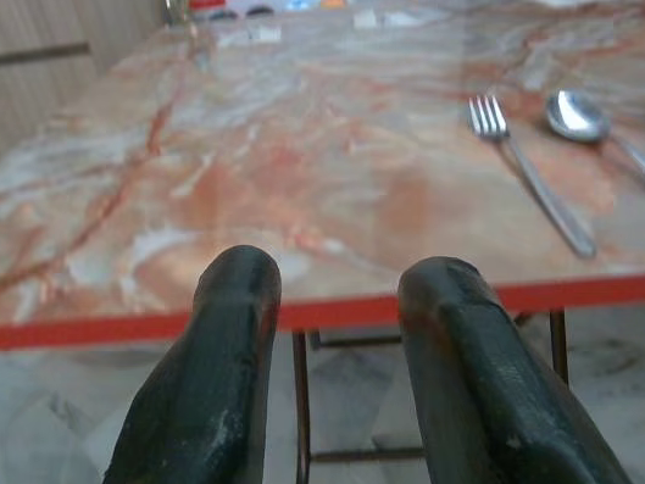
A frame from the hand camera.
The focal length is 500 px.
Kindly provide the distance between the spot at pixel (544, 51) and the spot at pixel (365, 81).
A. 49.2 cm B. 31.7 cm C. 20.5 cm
C.

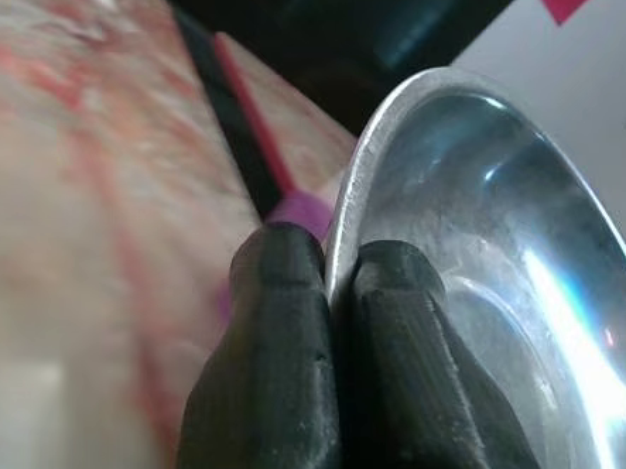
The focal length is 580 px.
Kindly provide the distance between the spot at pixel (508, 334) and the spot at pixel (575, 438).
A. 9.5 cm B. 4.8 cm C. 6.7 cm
B.

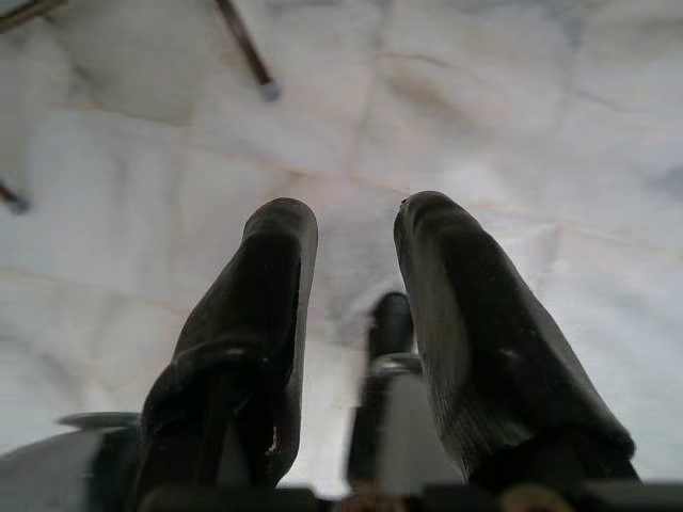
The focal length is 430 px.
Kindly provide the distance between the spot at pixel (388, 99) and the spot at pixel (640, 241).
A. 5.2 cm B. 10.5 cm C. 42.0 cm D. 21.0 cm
C.

